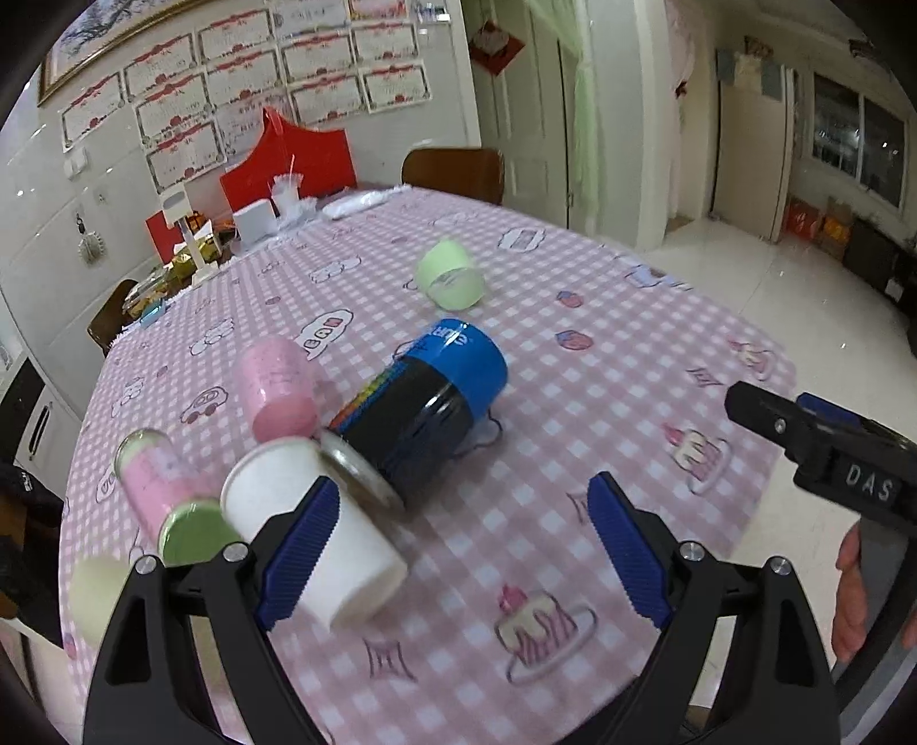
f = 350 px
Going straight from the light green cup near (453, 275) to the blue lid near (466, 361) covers 14.3 cm.
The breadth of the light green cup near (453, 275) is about 7.0 cm.
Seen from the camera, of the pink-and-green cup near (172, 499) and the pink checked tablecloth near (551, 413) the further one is the pink checked tablecloth.
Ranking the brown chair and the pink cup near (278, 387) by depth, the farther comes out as the brown chair.
